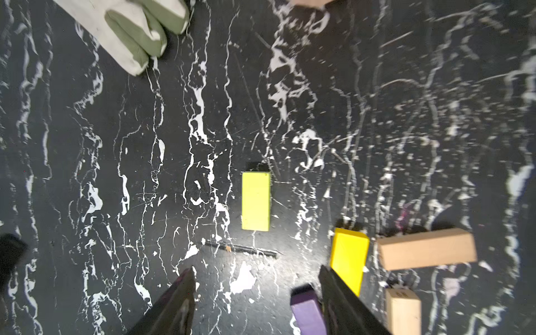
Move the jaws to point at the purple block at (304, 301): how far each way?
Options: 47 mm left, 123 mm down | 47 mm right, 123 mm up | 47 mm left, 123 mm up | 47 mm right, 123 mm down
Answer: 47 mm right, 123 mm down
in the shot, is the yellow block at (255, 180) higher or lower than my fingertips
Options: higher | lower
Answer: higher
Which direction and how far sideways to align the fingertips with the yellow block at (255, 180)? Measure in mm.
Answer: 6 mm left
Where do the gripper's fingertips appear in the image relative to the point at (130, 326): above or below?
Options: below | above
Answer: above
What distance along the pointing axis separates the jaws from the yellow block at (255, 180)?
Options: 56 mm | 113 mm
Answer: 113 mm
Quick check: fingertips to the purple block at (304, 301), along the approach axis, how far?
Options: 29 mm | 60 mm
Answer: 60 mm
